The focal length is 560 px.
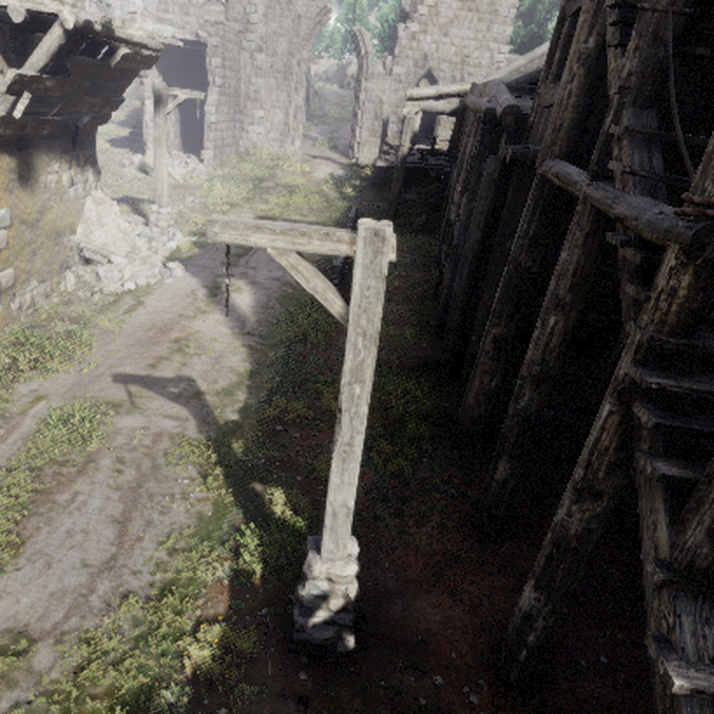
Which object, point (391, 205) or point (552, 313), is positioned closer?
point (552, 313)

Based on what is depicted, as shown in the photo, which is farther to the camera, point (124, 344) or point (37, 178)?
point (37, 178)

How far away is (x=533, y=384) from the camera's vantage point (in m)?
7.26

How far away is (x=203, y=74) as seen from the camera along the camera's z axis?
1245 inches

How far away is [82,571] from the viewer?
6762mm

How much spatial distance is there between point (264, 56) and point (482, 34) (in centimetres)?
1187

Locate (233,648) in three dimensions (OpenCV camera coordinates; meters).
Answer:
(-1.40, 3.27, 6.16)

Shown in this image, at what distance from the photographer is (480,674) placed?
248 inches

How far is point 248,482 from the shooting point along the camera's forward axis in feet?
29.0

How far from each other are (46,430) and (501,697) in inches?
302

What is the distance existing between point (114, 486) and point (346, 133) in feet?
124

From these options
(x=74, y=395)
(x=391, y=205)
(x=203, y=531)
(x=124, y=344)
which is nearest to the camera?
(x=203, y=531)

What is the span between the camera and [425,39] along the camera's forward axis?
101 feet

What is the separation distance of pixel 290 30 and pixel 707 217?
106 ft

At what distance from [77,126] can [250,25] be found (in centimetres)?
2097

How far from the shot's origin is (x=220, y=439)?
30.6 ft

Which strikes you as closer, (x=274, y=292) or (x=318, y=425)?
(x=318, y=425)

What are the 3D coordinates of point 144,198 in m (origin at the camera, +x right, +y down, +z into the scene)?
(-8.77, -6.50, 22.93)

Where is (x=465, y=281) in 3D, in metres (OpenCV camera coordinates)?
(2.27, -1.58, 11.91)

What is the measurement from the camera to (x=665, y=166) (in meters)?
8.13

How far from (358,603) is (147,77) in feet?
92.0

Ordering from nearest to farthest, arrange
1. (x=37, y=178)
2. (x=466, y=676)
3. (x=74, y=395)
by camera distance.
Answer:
(x=466, y=676)
(x=74, y=395)
(x=37, y=178)

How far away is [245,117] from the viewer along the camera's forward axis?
106 feet
